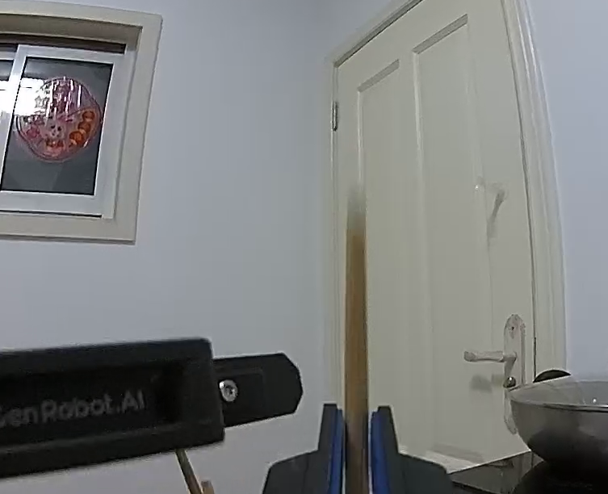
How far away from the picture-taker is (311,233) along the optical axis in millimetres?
1788

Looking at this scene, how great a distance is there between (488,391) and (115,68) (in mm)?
1605

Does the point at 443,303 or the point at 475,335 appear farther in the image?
the point at 443,303

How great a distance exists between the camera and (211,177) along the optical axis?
166.9cm

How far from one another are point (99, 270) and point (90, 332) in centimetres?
19.3

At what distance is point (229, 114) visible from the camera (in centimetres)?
173.7

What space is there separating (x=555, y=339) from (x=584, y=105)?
47.9 cm

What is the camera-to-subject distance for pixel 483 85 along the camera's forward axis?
1.139 metres

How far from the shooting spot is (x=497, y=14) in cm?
109.3

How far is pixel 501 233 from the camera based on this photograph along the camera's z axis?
3.452 ft

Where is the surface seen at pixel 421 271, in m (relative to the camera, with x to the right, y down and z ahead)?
(0.309, 0.064, 1.303)

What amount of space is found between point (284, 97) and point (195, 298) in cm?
81.9

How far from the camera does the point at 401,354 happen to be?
1.343 m

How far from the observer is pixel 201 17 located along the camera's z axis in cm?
175.7

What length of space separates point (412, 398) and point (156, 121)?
3.940ft

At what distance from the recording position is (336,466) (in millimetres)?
92

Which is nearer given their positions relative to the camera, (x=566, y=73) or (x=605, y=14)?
(x=605, y=14)

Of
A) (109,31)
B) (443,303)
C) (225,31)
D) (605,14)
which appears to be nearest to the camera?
(605,14)

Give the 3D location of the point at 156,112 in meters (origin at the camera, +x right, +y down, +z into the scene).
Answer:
(-0.509, -0.464, 1.628)

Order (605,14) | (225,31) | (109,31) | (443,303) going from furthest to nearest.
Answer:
(225,31) > (109,31) > (443,303) > (605,14)

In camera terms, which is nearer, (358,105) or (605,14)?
(605,14)

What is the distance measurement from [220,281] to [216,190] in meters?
0.308

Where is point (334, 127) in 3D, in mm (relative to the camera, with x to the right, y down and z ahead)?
(107, -439, 1796)
